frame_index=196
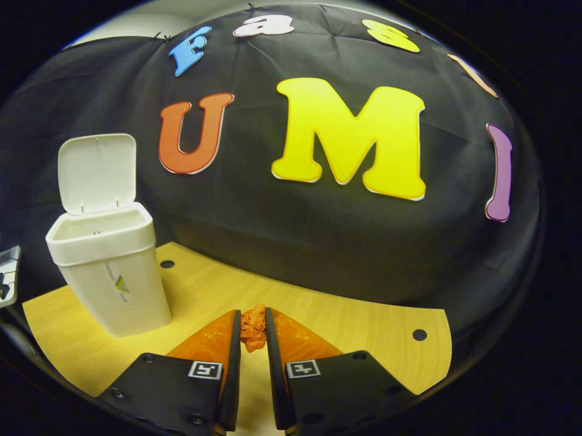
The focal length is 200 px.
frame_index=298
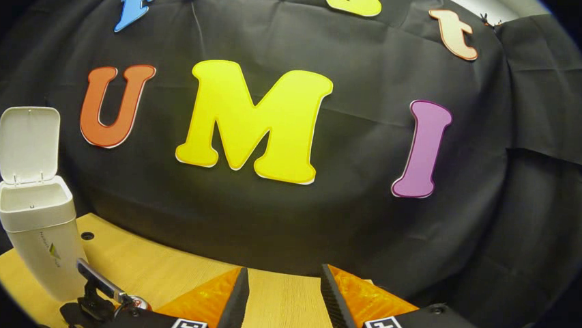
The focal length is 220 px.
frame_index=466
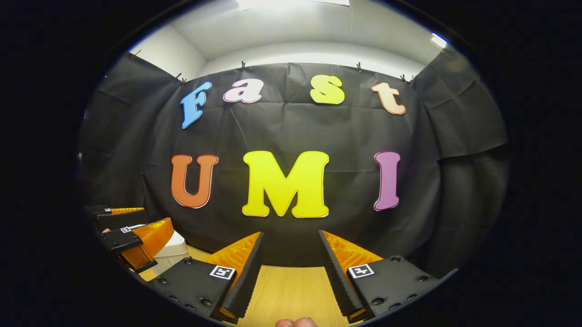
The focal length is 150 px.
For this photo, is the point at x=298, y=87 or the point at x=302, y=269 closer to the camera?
point at x=302, y=269
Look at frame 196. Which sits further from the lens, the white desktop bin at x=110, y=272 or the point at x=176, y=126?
point at x=176, y=126
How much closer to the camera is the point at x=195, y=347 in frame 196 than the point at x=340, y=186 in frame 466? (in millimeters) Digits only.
507
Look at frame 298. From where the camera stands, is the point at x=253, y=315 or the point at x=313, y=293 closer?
point at x=253, y=315
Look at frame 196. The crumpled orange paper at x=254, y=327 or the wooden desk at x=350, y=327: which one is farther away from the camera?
wooden desk
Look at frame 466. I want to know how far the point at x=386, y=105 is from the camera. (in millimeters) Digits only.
655
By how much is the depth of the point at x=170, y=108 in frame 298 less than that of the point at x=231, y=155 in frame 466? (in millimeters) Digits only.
119
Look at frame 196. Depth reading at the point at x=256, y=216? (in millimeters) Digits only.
524
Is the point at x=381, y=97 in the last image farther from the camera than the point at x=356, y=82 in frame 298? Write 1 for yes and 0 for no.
1
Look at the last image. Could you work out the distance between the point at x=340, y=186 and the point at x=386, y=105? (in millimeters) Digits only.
627
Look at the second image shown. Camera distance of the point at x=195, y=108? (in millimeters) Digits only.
517
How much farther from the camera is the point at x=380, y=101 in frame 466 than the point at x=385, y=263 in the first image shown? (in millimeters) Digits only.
203
